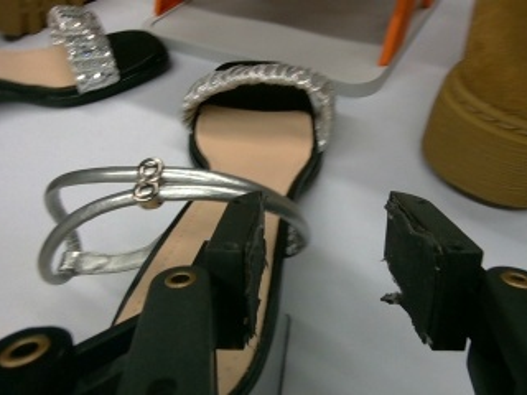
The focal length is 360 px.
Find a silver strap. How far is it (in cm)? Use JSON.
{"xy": [78, 33], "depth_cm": 26.8}
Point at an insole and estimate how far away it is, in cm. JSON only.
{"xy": [254, 144], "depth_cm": 21.6}
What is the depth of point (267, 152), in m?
0.210
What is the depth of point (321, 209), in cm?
20.1
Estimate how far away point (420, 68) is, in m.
0.284
